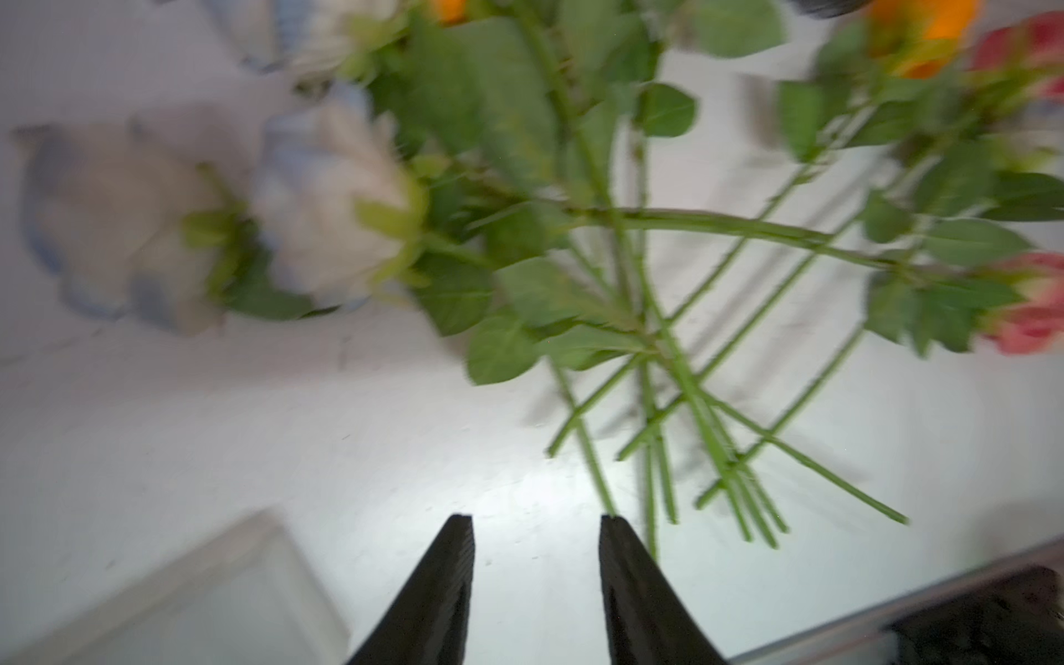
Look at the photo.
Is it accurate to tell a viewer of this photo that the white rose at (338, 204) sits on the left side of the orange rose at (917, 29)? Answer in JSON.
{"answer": "yes"}
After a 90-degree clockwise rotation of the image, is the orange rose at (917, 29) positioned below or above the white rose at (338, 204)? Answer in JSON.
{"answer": "below"}
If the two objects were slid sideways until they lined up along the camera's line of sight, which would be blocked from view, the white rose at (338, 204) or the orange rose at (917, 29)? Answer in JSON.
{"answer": "the orange rose"}
